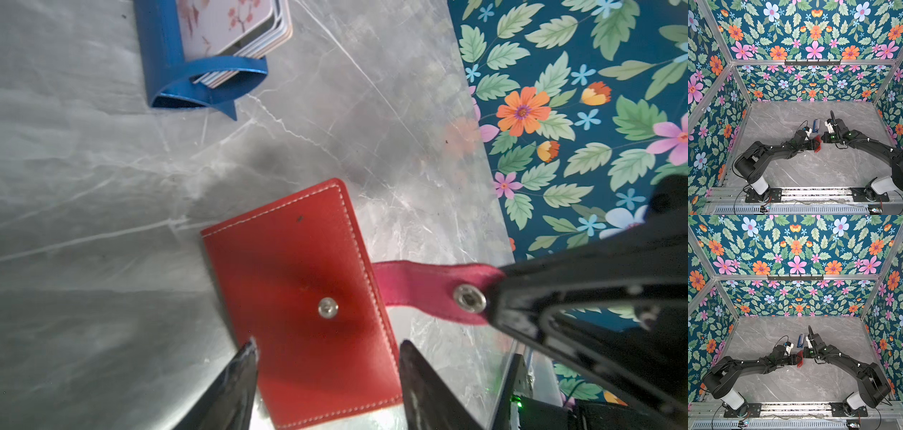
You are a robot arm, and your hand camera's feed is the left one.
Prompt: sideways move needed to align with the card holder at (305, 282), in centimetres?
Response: 1.3 cm left

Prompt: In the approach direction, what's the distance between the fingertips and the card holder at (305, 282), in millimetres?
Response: Approximately 21 mm

